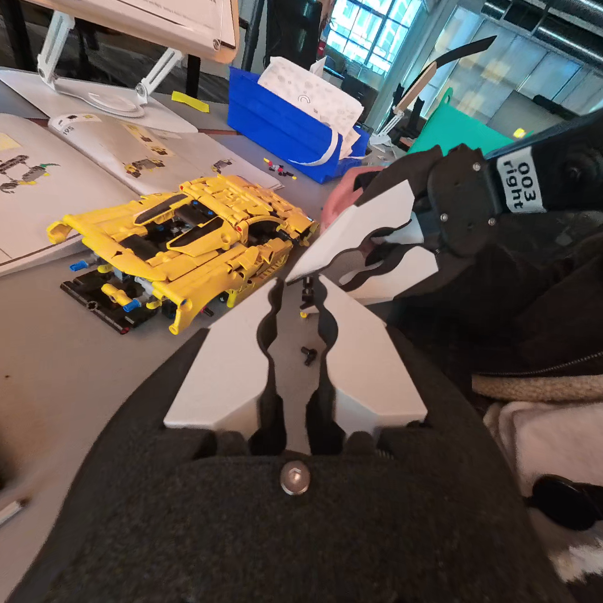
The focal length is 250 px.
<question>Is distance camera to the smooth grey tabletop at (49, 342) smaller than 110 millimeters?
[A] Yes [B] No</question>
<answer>B</answer>
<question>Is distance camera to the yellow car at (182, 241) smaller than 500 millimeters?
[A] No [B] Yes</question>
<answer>B</answer>
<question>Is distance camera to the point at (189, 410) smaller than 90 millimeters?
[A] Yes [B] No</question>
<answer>A</answer>
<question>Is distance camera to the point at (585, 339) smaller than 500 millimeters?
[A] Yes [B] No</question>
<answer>A</answer>
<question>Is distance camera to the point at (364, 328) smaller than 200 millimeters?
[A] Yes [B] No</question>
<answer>A</answer>
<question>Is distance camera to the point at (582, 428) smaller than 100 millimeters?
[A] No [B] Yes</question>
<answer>A</answer>
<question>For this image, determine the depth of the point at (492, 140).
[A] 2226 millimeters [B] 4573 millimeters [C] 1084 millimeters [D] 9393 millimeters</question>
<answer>C</answer>
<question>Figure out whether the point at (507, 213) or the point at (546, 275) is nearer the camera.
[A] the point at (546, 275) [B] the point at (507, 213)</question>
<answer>B</answer>
